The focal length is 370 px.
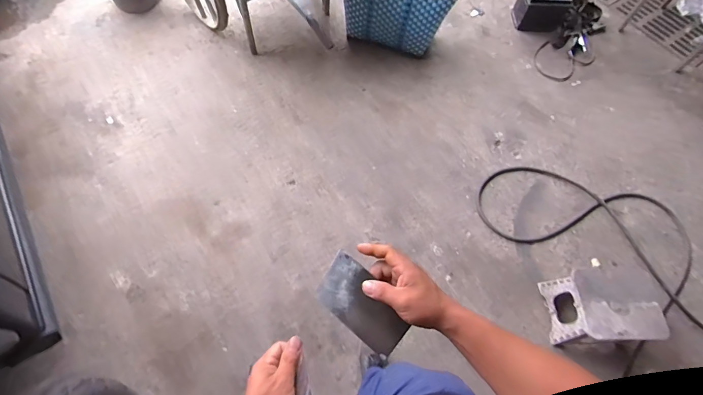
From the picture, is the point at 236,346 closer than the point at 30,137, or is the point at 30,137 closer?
the point at 236,346

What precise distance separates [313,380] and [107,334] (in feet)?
2.528

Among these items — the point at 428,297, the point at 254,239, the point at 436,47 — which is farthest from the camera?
the point at 436,47

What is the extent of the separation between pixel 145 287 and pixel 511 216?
1.587m

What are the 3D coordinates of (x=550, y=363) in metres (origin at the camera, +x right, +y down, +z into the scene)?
(0.236, 0.197, 0.438)

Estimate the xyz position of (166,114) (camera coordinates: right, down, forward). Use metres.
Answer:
(-0.924, -0.414, 1.842)

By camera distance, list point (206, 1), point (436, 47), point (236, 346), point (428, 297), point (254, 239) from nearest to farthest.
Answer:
point (428, 297) < point (236, 346) < point (254, 239) < point (206, 1) < point (436, 47)

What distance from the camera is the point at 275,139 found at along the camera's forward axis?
178.6 cm

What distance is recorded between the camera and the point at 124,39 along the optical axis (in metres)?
2.074

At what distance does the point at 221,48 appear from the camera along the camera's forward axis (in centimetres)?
206.1

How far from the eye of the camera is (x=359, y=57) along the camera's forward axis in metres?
2.057

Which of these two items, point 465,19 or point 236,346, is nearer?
point 236,346

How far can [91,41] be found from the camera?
2.063 metres

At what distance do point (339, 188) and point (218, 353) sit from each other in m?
0.814

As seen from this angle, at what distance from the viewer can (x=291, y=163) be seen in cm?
173.4

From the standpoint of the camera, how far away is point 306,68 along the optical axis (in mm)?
2072

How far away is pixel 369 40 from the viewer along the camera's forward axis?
208.7cm

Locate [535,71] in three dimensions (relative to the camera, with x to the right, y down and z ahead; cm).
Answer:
(108.3, -74.2, 217.1)

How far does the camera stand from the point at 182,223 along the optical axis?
1580 mm

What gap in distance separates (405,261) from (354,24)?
186.3 cm

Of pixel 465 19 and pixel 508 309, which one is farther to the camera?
pixel 465 19

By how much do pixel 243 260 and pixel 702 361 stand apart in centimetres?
181.4

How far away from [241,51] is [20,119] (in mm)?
1125
